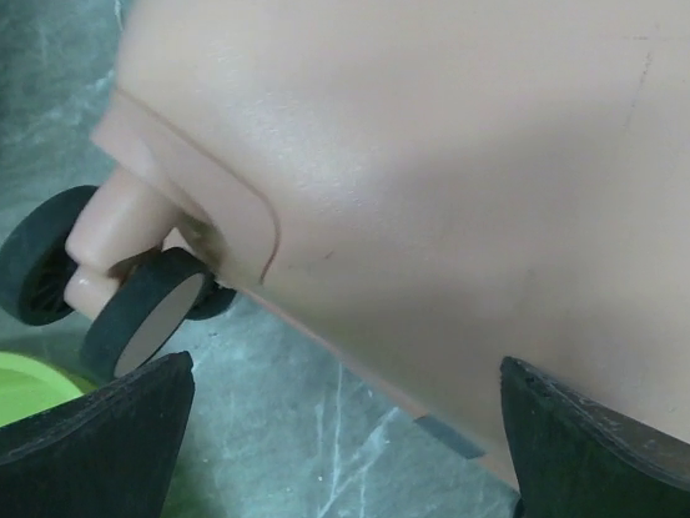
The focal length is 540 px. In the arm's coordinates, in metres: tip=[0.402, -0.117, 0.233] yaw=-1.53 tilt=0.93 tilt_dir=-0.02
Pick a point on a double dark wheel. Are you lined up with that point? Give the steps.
Double dark wheel: pixel (171, 293)
Spot straight below the gripper: (342, 360)
Error right in the image: about -0.055 m
Error up in the image: about 0.020 m
Image right, in the arm's axes = (cos(yaw), sin(yaw)) = (cos(-1.53), sin(-1.53)) = (0.041, -0.999)
Image up, in the arm's axes = (-sin(yaw), cos(yaw)) = (0.999, 0.041)
Move = error right * image right + error up * image up = -0.055 * (0.041, -0.999) + 0.020 * (0.999, 0.041) = (0.018, 0.056) m
New position = tip + move = (0.402, -0.117) + (0.018, 0.056) = (0.420, -0.061) m
Distance to move = sqrt(0.018^2 + 0.056^2) = 0.059 m
Lined up (within 0.02 m)? 0.059 >= 0.02, so no
